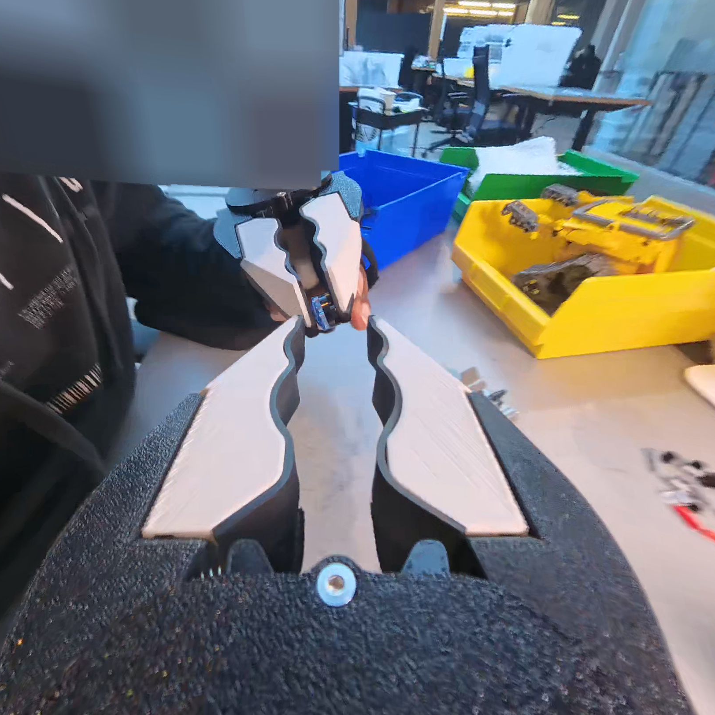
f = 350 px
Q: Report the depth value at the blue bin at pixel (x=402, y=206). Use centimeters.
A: About 47.0 centimeters.
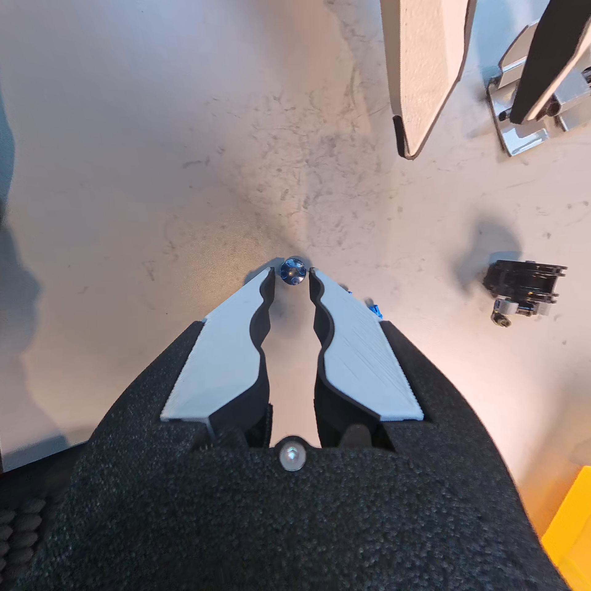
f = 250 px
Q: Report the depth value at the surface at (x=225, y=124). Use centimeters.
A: About 13.9 centimeters.
